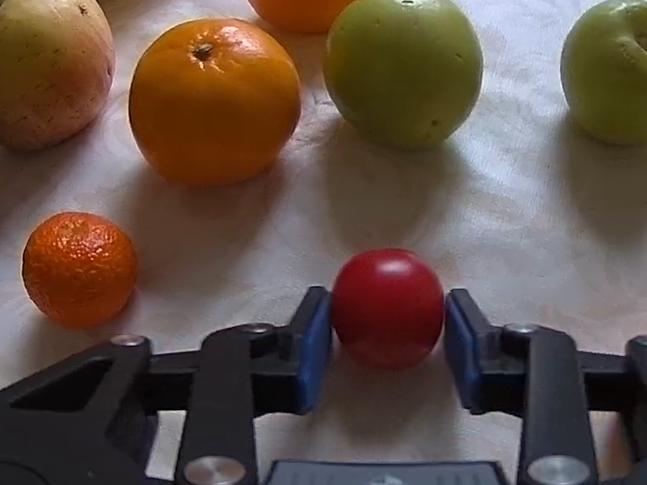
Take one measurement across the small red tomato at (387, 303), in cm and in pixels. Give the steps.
True span ≈ 2.9 cm
Opposite edges: (387, 249), (387, 369)
Span in the image = 369 − 249 = 120 px
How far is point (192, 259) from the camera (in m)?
0.17
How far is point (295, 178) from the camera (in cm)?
19.1
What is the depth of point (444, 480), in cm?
5.6
